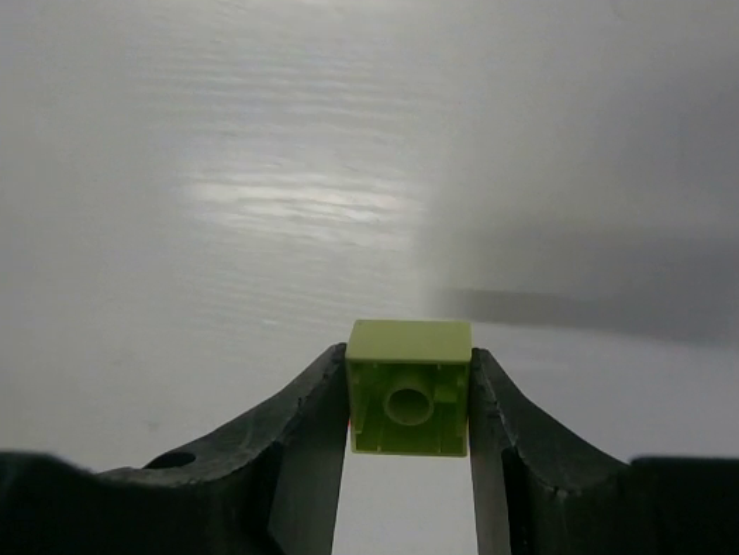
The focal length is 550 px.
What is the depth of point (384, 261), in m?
0.187
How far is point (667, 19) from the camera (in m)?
0.147
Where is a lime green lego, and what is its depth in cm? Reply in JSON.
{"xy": [407, 365], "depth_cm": 13.8}
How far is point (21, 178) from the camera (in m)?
0.195
